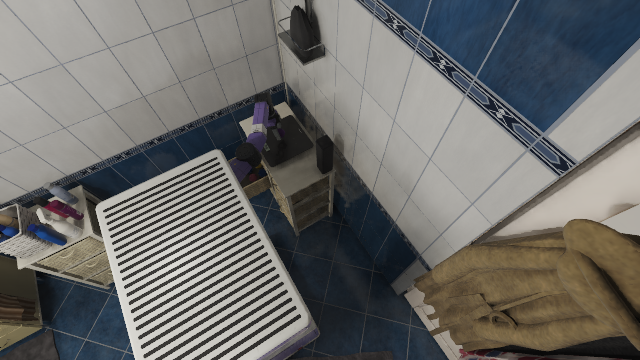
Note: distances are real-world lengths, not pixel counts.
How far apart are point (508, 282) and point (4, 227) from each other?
6.727 ft

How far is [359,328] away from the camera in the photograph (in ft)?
6.718

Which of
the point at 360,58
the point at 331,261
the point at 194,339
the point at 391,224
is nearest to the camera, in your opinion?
the point at 194,339

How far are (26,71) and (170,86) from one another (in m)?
0.569

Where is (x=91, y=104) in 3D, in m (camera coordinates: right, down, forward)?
(-1.134, -0.375, 1.508)

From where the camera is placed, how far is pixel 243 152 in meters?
1.438

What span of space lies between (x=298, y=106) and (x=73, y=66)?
47.49 inches

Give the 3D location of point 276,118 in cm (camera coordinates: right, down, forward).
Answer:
(-24.4, -34.5, 170.5)

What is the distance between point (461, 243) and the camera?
112.6 centimetres

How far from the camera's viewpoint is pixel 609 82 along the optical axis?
50.7 cm

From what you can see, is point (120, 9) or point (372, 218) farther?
point (372, 218)

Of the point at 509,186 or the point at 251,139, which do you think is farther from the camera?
the point at 251,139

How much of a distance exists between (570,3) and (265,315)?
3.296 feet

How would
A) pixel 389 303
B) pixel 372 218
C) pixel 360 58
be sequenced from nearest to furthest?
pixel 360 58, pixel 372 218, pixel 389 303

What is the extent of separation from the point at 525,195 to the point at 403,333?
5.256ft

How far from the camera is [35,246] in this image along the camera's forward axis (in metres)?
1.541

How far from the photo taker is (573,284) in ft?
1.906

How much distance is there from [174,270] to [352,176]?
110.4 centimetres

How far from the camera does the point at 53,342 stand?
2.023 meters

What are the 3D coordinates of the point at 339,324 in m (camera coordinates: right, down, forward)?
(0.132, 0.981, 2.061)

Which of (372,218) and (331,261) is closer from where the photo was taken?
(372,218)

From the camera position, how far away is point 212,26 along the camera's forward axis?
153.2cm

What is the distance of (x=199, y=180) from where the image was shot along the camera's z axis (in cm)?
115.6
